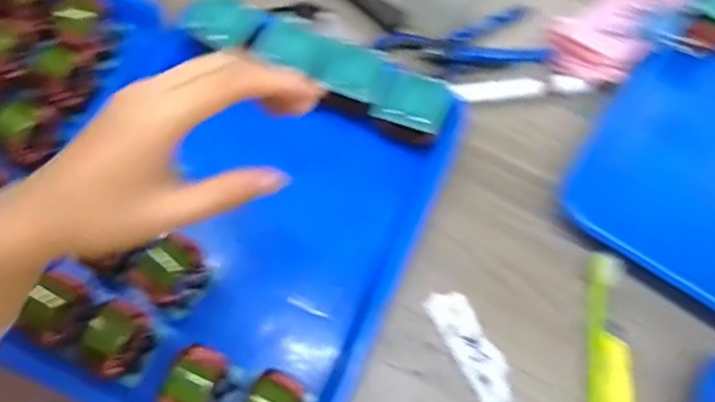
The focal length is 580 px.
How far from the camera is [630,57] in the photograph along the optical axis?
0.507m

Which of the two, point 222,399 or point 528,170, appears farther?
point 528,170

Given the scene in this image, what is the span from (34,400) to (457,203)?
40.6 cm

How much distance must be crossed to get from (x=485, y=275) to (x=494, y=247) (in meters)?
0.022

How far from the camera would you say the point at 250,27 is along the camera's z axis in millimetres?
459

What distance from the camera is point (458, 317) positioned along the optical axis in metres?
0.426

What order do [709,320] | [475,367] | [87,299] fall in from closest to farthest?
[87,299], [475,367], [709,320]

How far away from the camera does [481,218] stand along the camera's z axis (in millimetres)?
449

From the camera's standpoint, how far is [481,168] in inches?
17.86

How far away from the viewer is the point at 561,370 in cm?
41.8

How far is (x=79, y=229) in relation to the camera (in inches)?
9.25

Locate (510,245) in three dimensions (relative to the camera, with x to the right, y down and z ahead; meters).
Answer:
(0.113, 0.034, 0.443)

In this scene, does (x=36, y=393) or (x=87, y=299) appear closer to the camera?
(x=87, y=299)

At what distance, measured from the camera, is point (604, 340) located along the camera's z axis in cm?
42.3

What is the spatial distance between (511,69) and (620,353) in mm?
246

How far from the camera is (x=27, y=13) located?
446mm

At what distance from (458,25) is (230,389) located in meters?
0.363

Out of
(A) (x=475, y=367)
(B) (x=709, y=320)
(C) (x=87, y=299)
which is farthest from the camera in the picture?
(B) (x=709, y=320)

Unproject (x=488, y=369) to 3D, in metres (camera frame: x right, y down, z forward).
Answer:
(0.091, 0.119, 0.414)

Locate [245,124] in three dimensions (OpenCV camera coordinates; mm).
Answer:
(-87, -59, 440)

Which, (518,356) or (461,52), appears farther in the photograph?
(461,52)

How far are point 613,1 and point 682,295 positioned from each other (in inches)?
10.31

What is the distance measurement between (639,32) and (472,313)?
289 millimetres
